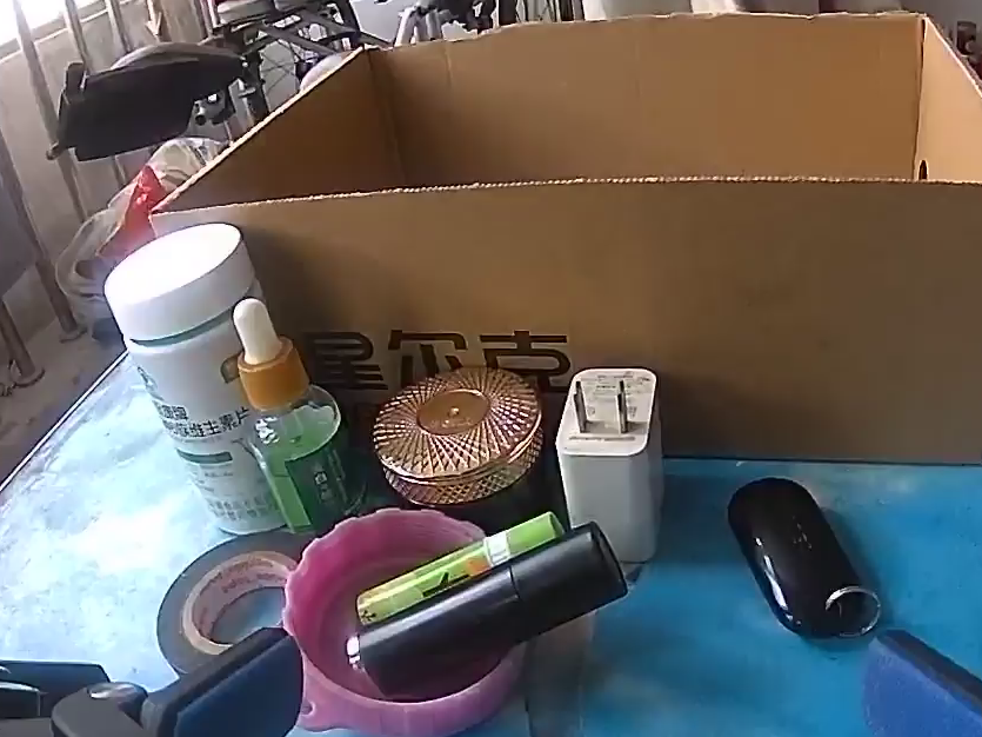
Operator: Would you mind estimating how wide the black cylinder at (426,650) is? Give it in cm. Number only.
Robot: 2.2
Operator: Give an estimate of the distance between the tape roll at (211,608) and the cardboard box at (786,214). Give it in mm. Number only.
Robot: 232
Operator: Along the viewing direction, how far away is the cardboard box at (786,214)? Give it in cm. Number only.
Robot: 25.4
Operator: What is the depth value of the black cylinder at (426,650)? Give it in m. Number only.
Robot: 0.238
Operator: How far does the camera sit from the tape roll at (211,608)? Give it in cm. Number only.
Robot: 28.7
